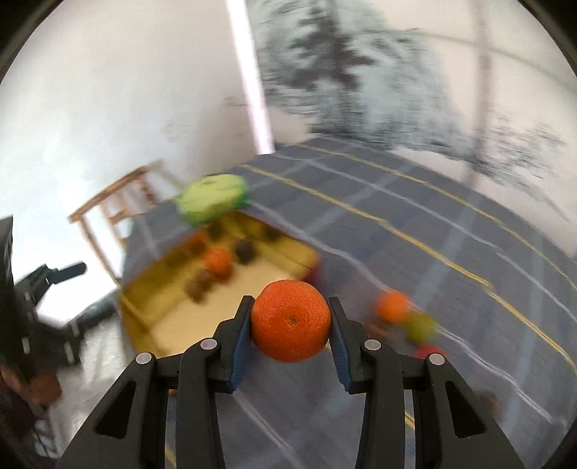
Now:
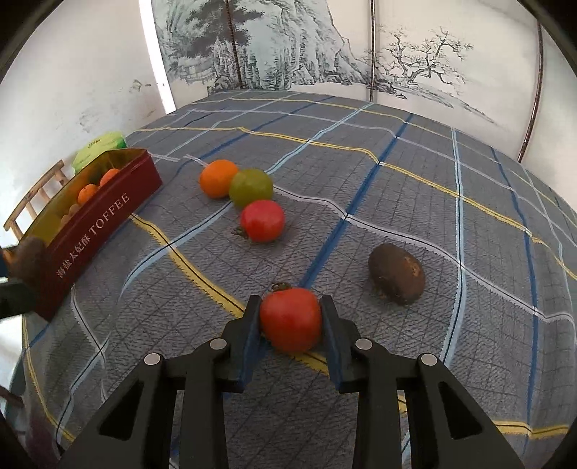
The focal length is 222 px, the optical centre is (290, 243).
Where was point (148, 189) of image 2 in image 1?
hidden
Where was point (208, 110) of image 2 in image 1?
[327, 168]
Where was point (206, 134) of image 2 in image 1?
[345, 214]
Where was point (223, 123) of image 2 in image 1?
[359, 204]
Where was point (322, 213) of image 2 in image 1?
[461, 354]
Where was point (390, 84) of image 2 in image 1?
[491, 168]
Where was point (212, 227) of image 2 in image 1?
hidden
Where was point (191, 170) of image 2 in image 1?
[351, 277]
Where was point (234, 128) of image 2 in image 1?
[375, 219]
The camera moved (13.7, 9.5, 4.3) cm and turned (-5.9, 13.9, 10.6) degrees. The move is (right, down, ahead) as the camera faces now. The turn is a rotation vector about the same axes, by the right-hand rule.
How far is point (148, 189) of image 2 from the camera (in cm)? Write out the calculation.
In image 1: hidden, so can't triangulate
Depth by eye: about 22.2 cm
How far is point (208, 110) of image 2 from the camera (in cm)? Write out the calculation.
In image 1: (327, 168)
Lens distortion: too large to triangulate
Depth by eye: about 46.8 cm
